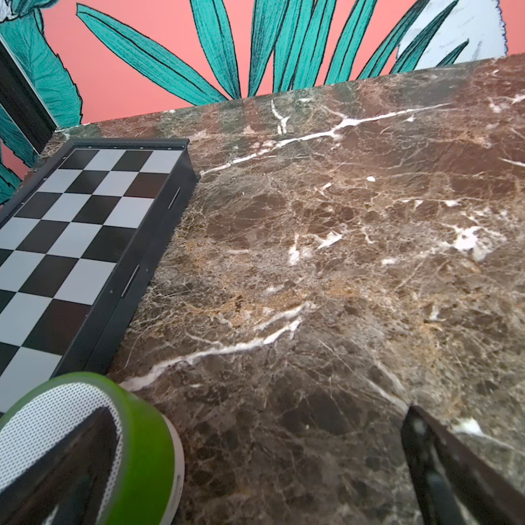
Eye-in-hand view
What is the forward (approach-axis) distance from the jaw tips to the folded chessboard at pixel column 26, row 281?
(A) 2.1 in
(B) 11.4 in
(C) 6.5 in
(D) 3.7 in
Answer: (D)
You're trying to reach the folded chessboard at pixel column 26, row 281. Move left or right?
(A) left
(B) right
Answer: (A)
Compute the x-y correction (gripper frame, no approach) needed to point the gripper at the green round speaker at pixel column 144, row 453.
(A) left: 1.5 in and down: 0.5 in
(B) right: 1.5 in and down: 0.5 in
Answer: (A)
